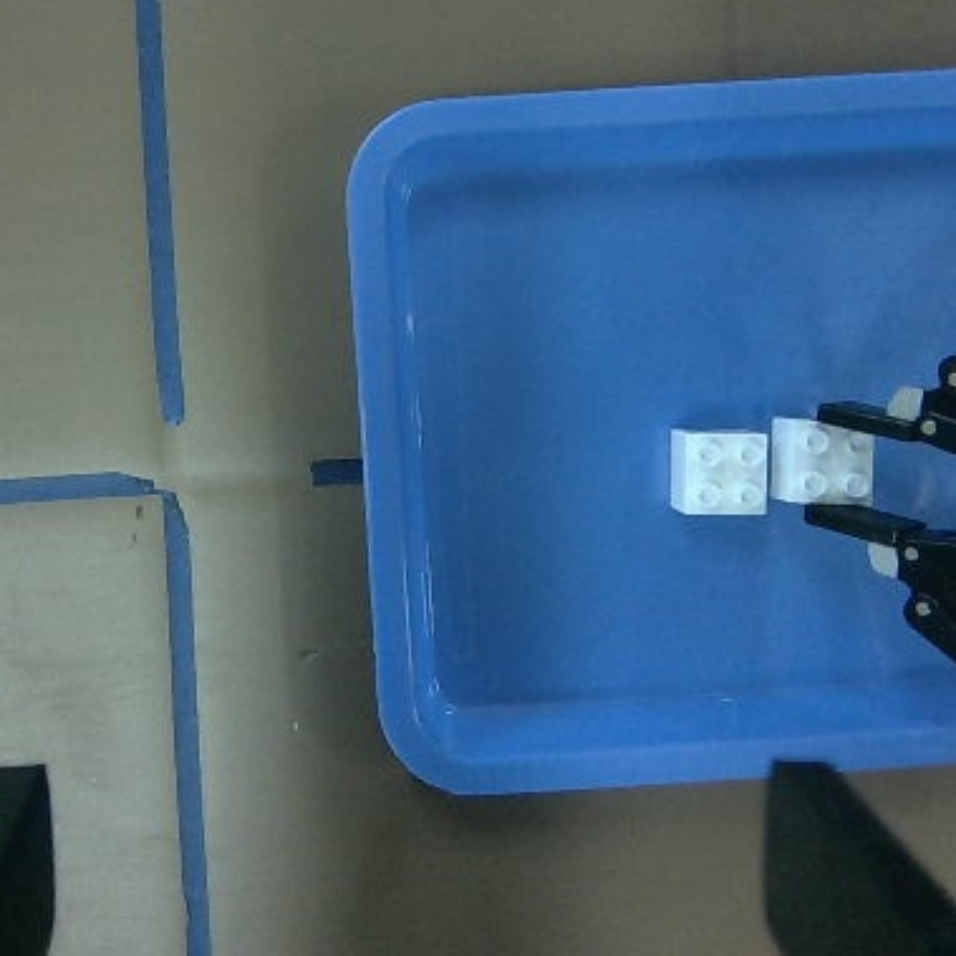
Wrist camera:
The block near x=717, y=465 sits 33 cm from the gripper's fingertips.
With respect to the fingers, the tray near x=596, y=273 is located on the right.
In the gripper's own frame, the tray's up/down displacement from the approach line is 6 cm up.
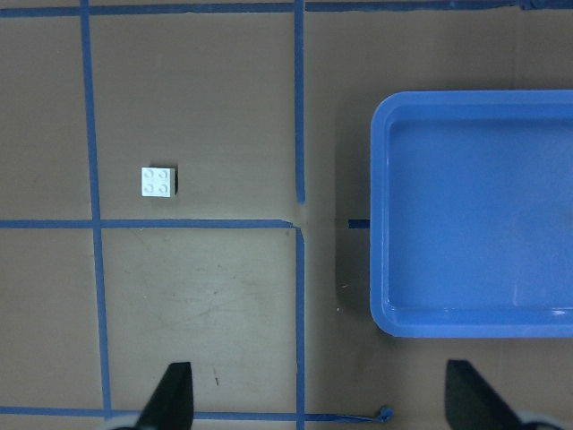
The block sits 36 cm from the gripper's fingertips.
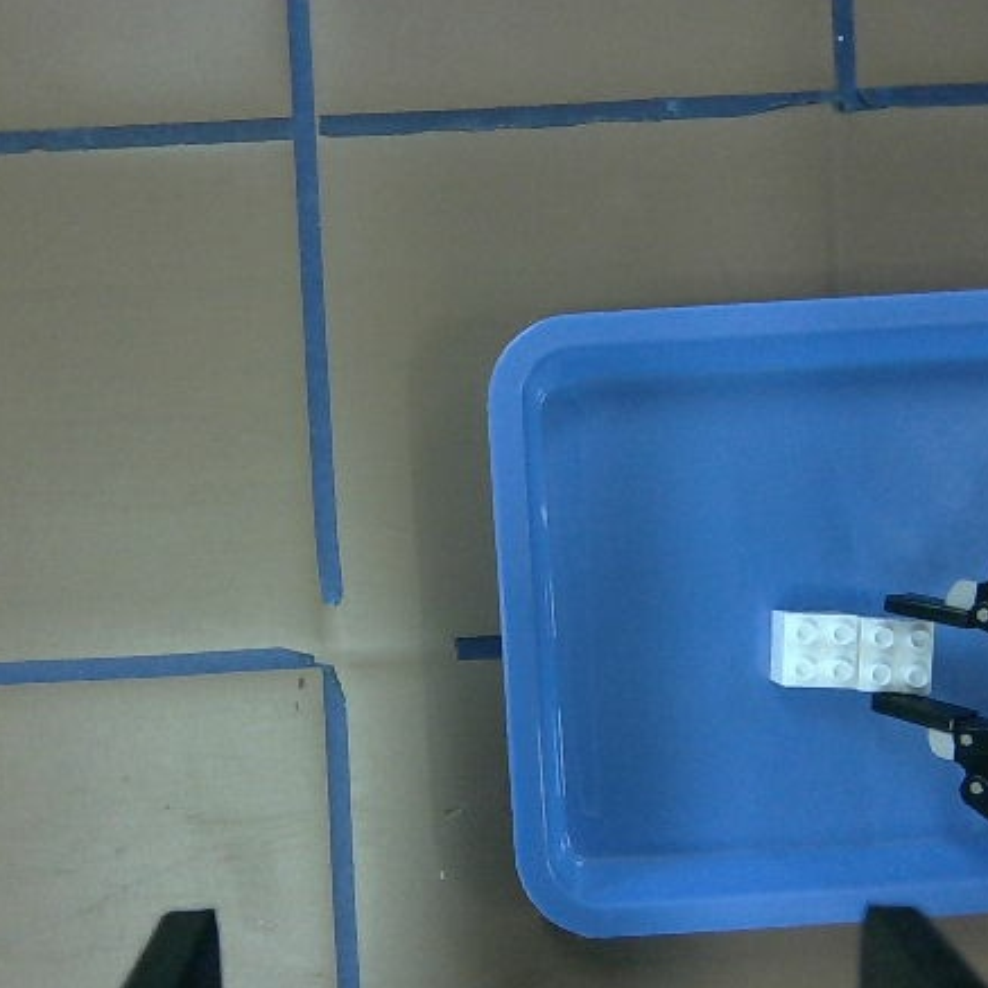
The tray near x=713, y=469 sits 34 cm from the gripper's fingertips.
